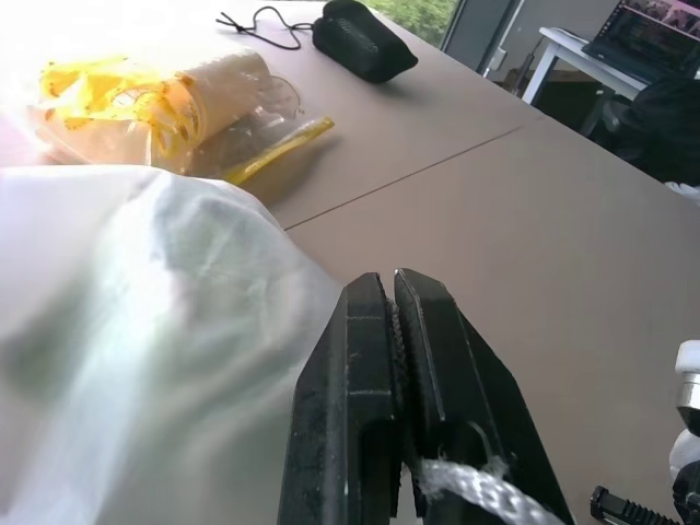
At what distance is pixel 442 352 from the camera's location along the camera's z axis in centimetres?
6.6

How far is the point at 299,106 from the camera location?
0.412 m

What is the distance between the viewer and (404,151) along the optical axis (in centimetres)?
40.8

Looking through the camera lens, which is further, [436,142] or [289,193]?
[436,142]

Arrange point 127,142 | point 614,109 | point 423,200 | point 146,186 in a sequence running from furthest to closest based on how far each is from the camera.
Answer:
1. point 614,109
2. point 423,200
3. point 127,142
4. point 146,186

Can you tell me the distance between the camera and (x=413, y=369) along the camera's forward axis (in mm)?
67

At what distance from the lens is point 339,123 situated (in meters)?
0.411

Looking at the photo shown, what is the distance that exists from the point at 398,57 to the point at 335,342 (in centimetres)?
50.2

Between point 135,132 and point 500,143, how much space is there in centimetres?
38.9

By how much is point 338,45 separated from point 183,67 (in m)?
0.285

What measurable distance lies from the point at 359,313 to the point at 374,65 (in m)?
0.474

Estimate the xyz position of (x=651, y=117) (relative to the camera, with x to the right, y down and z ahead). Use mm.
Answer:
(691, -339, 983)

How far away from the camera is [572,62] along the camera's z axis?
4.281 feet

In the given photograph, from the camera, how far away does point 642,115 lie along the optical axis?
995mm

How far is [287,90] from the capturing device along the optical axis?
0.367 meters

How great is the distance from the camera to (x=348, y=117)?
427 millimetres

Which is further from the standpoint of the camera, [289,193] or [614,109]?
[614,109]

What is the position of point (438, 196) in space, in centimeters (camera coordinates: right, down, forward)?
(7.4, -5.8, 36.6)

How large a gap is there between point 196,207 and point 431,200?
25.0 cm

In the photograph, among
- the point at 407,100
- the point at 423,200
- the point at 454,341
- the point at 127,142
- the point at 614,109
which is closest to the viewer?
the point at 454,341

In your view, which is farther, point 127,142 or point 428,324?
point 127,142

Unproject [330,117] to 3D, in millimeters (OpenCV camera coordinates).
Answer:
(-19, -142, 415)

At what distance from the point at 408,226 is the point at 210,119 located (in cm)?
15.7
